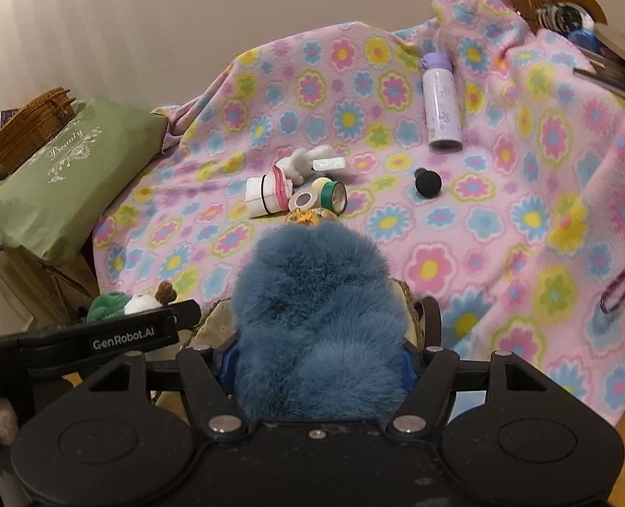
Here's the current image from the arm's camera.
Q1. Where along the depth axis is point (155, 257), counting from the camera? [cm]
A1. 50.5cm.

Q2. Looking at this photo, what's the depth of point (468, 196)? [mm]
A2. 386mm.

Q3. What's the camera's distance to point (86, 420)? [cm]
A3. 4.7cm.

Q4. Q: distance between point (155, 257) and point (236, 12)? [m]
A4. 0.552m.

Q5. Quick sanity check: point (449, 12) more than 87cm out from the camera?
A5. No.

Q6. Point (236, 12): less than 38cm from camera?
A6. No.

